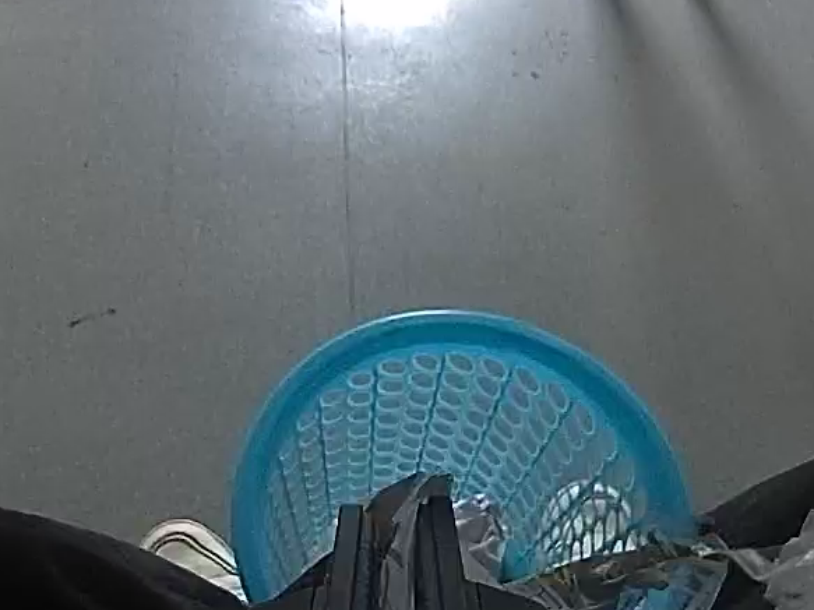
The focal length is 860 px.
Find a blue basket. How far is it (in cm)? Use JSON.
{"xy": [485, 399], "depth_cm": 58.5}
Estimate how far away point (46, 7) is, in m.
1.04
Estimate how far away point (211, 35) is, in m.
1.03
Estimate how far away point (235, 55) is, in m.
1.01
